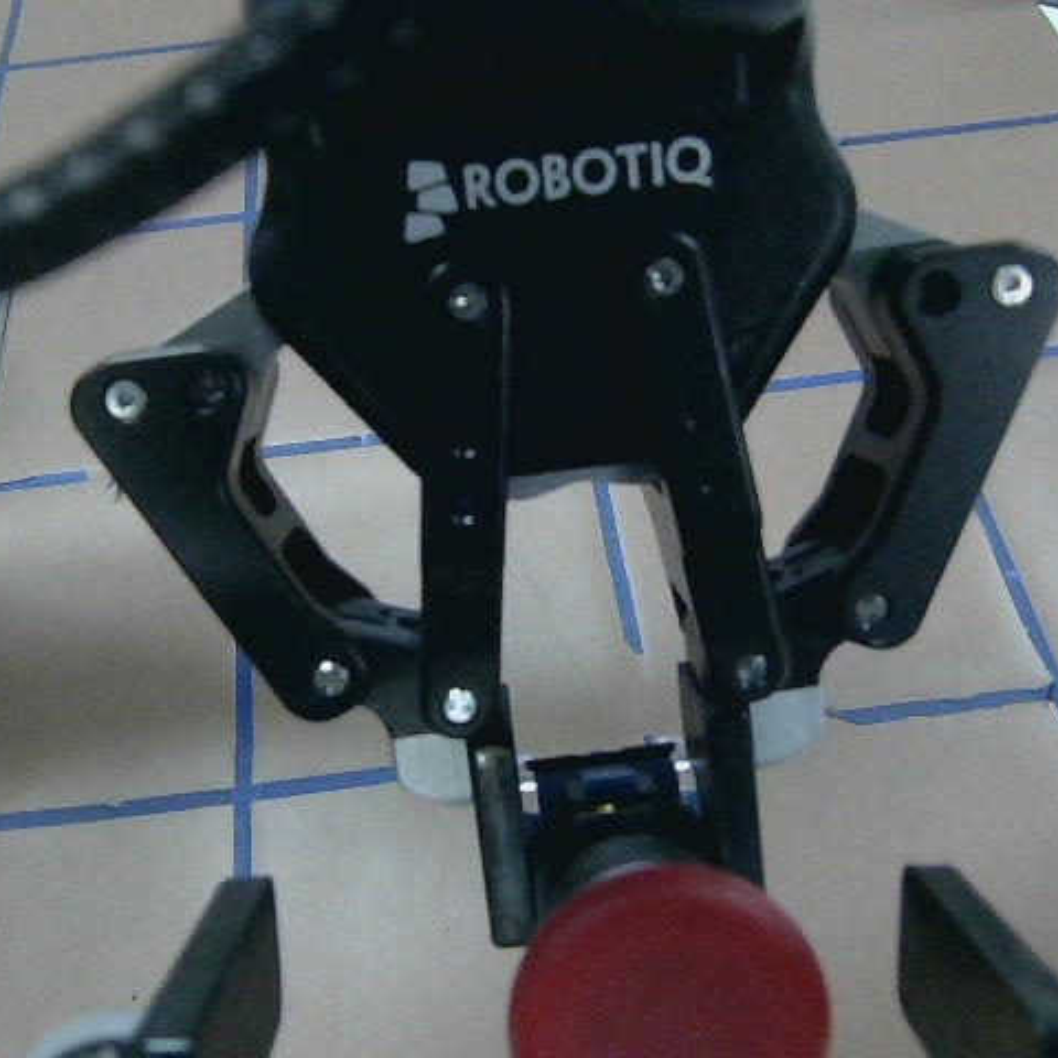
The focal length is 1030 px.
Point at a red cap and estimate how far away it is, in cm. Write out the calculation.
Location: (666, 959)
Endpoints: (523, 961), (816, 961)
Size in pixels = 816 - 523 = 293 px
Actual size ≈ 3.5 cm
Distance = focal length * actual size / size in pixels = 1030 * 3.5 / 293 = 12.3 cm
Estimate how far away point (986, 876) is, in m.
0.543
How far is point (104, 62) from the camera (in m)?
0.956
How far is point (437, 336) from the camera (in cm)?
14.2
